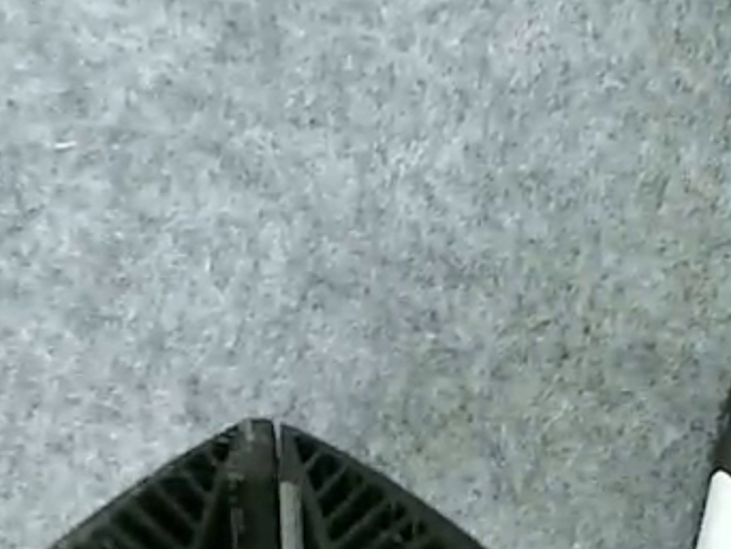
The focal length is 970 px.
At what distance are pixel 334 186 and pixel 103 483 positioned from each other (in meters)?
0.061

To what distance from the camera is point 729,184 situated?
0.171m

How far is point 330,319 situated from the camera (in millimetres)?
159

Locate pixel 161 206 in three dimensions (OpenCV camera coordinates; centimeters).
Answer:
(-3.3, -1.1, 15.5)

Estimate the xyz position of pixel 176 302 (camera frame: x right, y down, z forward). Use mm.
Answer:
(-31, 4, 155)

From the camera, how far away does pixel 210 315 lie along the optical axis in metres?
0.156

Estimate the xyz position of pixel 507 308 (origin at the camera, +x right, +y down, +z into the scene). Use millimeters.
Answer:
(24, 6, 164)

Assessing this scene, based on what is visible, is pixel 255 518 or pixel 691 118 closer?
pixel 255 518

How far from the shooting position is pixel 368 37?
0.526ft

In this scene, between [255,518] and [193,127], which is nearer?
[255,518]

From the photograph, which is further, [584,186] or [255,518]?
[584,186]

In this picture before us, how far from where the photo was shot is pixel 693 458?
0.169m

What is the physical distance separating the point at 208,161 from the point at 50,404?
4.6 centimetres

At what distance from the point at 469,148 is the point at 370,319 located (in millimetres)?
33

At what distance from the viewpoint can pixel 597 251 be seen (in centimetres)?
16.6

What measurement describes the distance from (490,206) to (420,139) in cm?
1.6

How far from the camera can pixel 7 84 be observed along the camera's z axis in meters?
0.152

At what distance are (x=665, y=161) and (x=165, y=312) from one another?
88 mm

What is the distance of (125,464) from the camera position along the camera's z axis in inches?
6.05

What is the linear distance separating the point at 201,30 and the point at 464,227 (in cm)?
5.3

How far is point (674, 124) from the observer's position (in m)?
0.169
